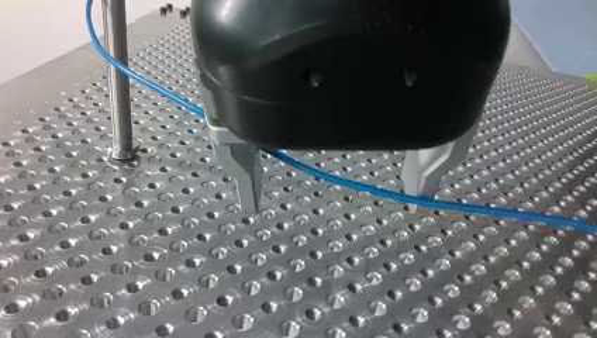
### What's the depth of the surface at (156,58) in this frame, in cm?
46.1cm

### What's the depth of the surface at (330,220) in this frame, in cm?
25.6cm

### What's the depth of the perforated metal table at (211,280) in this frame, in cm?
20.1cm

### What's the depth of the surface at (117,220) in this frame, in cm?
22.6cm

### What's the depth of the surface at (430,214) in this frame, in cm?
27.7cm

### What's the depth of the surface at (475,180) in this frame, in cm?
32.8cm

